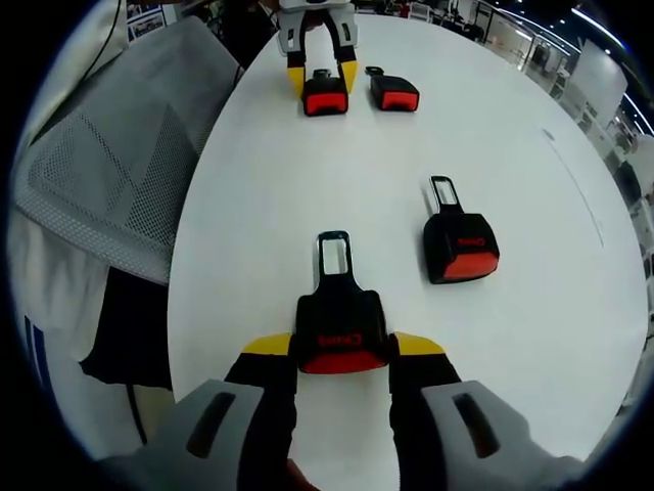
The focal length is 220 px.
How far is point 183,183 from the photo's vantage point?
0.683 feet

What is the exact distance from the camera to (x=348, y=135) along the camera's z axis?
21.1 centimetres

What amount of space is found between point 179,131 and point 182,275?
199 millimetres

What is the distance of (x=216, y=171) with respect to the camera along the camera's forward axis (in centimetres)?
19.3

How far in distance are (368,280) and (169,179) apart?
0.24 meters

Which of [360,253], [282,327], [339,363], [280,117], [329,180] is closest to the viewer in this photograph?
[339,363]

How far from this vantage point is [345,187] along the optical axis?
179mm

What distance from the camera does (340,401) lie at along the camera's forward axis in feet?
0.36

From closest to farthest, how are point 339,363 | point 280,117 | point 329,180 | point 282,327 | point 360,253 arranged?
point 339,363
point 282,327
point 360,253
point 329,180
point 280,117

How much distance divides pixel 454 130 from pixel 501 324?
240 millimetres

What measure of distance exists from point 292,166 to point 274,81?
9.54 inches

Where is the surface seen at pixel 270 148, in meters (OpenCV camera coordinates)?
(-0.065, -0.100, 0.204)

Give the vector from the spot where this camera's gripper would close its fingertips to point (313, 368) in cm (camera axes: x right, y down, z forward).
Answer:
(-1.5, 0.5, -2.2)

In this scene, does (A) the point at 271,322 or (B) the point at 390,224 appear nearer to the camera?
(A) the point at 271,322

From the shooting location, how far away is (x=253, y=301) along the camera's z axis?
139mm

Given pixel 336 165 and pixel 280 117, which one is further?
pixel 280 117

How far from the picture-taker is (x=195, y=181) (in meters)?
0.19

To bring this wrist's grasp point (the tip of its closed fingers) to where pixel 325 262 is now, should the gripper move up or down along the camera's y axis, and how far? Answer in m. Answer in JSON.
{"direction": "up", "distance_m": 0.050}

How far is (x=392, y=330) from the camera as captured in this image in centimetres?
13.0

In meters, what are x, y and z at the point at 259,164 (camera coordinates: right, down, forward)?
(-0.072, -0.079, 0.194)

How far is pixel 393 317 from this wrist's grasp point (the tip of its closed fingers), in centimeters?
4.0

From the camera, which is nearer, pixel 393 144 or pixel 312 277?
pixel 312 277

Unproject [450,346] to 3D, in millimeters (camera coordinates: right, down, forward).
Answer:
(82, 71, 124)

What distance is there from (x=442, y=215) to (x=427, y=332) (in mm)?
83

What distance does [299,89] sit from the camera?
222 millimetres

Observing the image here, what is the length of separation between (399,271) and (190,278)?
0.16 metres

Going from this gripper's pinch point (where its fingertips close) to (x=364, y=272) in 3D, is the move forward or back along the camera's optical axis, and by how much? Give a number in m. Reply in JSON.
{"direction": "forward", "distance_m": 0.022}
